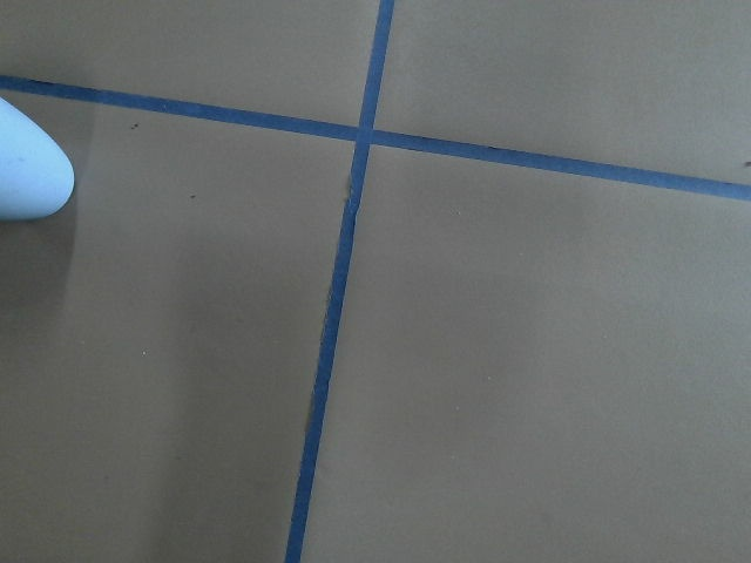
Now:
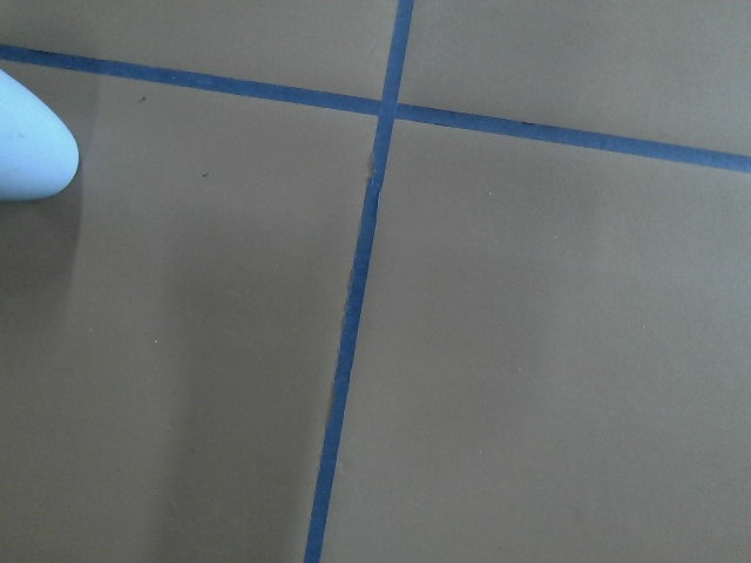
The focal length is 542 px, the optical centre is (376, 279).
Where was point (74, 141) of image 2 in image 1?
[70, 165]
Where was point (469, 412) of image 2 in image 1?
[442, 420]
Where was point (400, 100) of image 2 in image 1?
[375, 127]
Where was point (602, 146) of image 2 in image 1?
[564, 169]
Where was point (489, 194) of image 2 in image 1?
[459, 213]
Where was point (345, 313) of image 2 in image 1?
[324, 326]
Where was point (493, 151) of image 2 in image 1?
[462, 174]
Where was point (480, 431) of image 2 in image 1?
[452, 437]
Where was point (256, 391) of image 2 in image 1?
[239, 400]
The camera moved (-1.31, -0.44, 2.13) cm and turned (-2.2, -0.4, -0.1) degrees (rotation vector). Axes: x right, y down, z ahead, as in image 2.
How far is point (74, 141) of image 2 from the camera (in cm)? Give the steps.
In image 1: (70, 165)
Lens distortion: small
Without the rotation = (70, 165) rotated by (2.2, 0.4, 0.1) degrees = (73, 143)
Shift in y = 143 - 141 = 2 px, too small to triangulate
Depth ≈ 35.4 cm
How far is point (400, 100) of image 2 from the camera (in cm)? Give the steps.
In image 1: (375, 127)
Lens distortion: small
Without the rotation = (375, 127) rotated by (2.2, 0.4, 0.1) degrees = (379, 104)
Shift in x = 379 - 400 = -21 px
Pixels from centre = 379 - 376 = 3 px
Depth = (focal length × move right - pixels from centre × move ahead) / shift = (542 × (-1.31) - 3 × 2.13) / (-21) = (-710.02 - 6.39) / (-21) = -716.41 / (-21) = 34.1 cm
